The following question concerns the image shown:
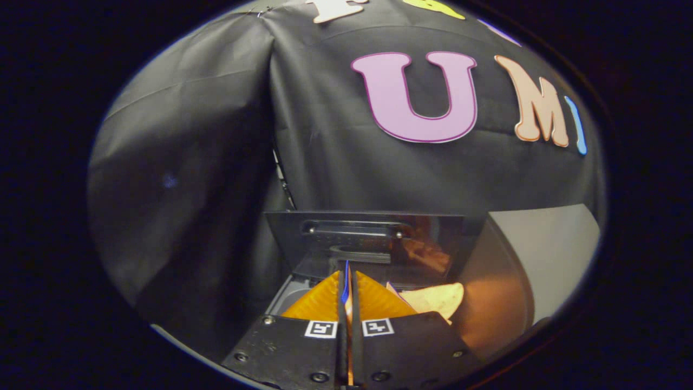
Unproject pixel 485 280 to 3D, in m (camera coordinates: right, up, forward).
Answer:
(0.204, -0.137, 0.184)

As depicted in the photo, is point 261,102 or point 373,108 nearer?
point 261,102

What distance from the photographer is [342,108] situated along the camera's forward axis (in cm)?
40.6

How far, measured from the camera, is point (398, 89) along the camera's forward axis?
13.12 inches

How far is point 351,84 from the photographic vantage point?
358mm

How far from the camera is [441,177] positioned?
43.2cm

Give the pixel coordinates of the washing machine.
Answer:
(495,303)

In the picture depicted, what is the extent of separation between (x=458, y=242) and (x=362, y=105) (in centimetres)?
41.7

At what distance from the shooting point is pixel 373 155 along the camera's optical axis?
0.46 m

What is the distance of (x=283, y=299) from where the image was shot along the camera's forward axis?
341 millimetres

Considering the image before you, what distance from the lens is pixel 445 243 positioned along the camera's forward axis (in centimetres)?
25.8

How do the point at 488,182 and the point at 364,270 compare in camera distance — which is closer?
the point at 364,270

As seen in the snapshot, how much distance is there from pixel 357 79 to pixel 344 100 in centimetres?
7.8

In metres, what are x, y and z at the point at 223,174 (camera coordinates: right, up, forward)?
(-0.260, 0.066, 0.292)

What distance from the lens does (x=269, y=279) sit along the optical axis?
0.43m

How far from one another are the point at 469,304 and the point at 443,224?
18.2cm

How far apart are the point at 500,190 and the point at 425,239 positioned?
0.34 m

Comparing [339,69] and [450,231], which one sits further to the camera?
[339,69]
